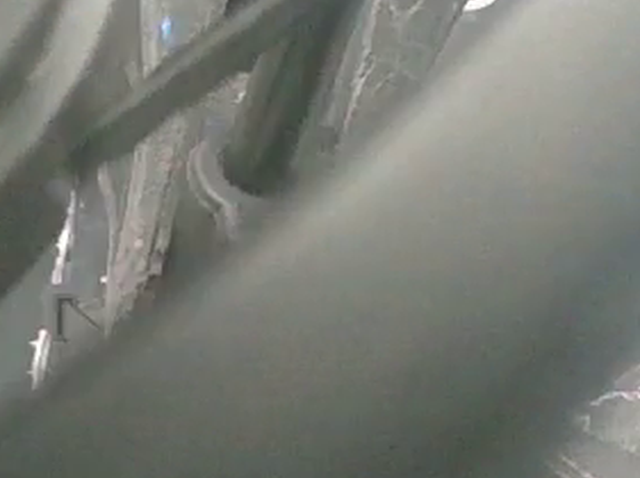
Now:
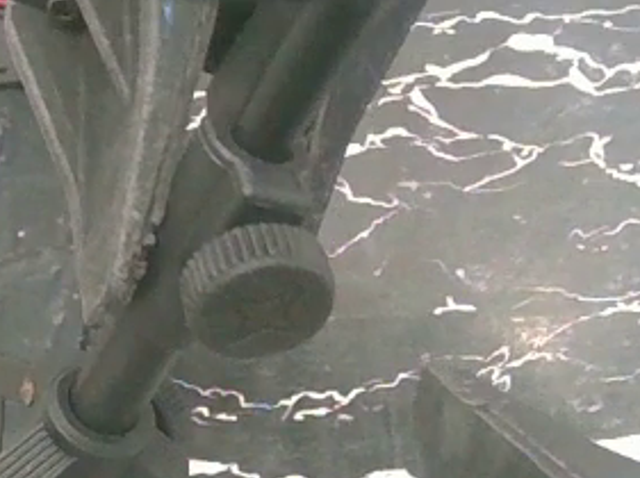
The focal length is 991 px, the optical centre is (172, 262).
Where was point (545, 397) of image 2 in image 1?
[624, 435]
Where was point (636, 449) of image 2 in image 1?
out of view
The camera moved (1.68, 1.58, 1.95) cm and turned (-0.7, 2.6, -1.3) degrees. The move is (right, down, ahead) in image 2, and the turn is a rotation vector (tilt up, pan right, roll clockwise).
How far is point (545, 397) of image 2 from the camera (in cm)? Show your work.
Match in image 1: (624, 435)
Lens distortion: small
With the camera's turn undone = (624, 435) rotated by (0.7, -2.6, 1.3) degrees = (566, 429)
Parallax in y = 429 − 397 = 32 px
Pixels from centre = 429 − 262 = 167 px
Depth = (focal length × move down − pixels from centre × move ahead) ÷ parallax = (991 × 1.58 − 167 × 1.95) ÷ 32 = (1565.78 − 325.65) ÷ 32 = 1240.13 ÷ 32 = 38.8 cm
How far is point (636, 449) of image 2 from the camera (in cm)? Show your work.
Match in image 1: out of view, so can't triangulate
Depth ≈ 36.2 cm
